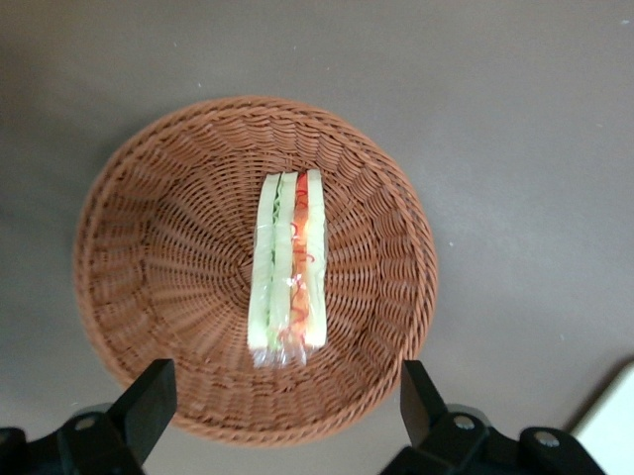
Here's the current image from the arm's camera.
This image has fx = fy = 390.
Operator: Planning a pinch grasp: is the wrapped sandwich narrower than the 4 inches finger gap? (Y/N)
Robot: Y.
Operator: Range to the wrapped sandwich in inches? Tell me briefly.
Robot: Approximately 9.5 inches.
